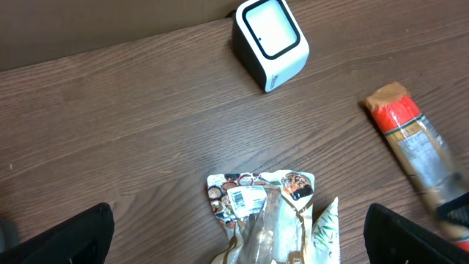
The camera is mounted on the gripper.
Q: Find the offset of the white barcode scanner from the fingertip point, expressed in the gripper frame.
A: To get to the white barcode scanner: 5.3 centimeters to the right, 3.1 centimeters up and 30.0 centimeters forward.
